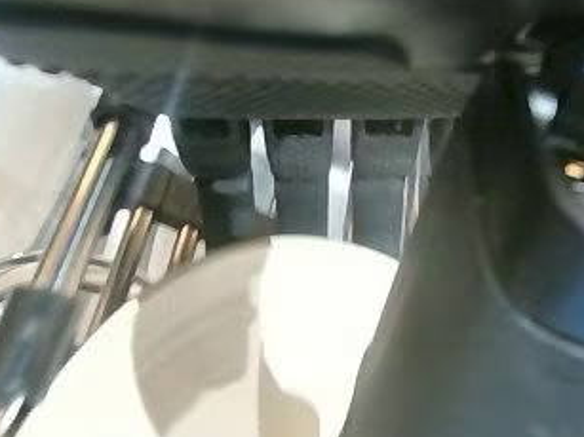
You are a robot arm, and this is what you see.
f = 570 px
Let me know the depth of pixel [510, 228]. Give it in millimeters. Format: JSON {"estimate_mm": 50}
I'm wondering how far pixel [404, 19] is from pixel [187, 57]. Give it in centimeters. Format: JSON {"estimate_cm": 2.3}
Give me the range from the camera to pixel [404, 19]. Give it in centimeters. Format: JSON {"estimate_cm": 5.6}
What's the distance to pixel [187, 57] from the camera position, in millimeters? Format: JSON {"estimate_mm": 65}
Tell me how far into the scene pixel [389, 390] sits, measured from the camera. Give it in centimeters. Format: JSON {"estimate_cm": 6.5}
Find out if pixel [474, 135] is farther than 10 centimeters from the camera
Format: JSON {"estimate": false}
